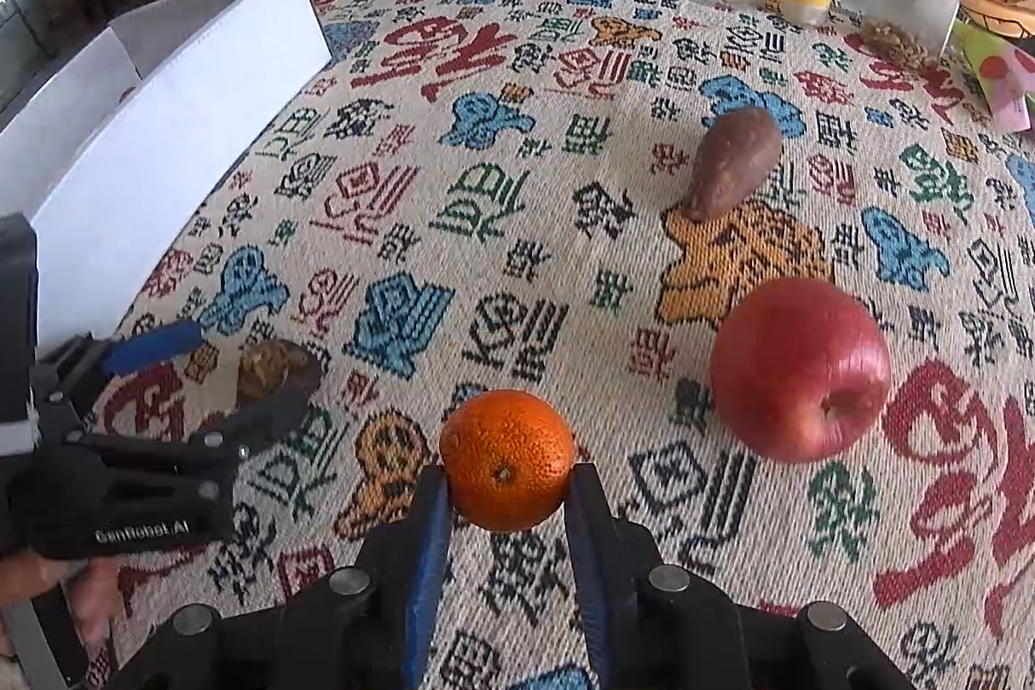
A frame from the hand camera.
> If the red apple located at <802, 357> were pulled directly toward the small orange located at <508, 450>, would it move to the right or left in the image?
left
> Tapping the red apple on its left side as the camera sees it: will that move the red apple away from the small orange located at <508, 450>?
yes
